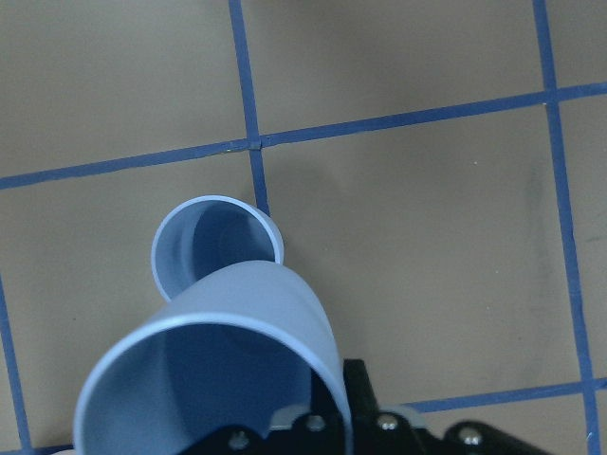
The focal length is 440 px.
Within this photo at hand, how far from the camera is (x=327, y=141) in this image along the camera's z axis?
35.6cm

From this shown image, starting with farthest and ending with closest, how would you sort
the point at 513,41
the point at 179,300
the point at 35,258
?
the point at 35,258 → the point at 513,41 → the point at 179,300

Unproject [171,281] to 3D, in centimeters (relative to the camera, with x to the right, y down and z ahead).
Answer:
(-8.8, 3.4, 29.0)

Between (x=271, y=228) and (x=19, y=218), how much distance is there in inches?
9.10

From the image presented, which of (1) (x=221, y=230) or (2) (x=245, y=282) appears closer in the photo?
(2) (x=245, y=282)

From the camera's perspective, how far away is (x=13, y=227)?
37.5 cm

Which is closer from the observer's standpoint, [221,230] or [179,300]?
[179,300]

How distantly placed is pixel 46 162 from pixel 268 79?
19.9 cm

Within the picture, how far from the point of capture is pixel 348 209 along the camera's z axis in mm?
358

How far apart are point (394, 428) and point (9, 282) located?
386 millimetres

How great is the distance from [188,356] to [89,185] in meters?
0.252

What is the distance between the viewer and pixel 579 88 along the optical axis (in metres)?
0.343

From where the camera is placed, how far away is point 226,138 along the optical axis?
36.0 centimetres

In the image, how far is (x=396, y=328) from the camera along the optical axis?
1.189ft

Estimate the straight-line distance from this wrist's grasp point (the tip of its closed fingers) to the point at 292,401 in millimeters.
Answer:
27

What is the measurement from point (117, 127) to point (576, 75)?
0.370 metres

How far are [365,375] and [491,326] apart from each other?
0.830 feet

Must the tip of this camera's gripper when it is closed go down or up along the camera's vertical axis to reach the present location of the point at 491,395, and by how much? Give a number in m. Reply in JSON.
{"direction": "down", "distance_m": 0.079}

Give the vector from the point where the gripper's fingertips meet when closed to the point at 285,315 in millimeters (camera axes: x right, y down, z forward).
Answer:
(-18, -32, -30)

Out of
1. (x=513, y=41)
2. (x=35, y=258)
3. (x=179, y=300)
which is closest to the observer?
(x=179, y=300)

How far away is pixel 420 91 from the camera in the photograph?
13.76 inches

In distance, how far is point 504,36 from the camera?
13.53 inches

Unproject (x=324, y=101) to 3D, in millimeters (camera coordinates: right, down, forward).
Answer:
(16, -102, 354)

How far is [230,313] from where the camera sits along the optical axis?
11.7 centimetres

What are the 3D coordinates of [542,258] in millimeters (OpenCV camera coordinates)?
(191, 23, 353)

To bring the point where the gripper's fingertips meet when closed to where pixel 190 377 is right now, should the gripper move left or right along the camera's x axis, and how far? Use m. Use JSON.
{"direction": "left", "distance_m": 0.056}

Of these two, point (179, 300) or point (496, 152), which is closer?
point (179, 300)
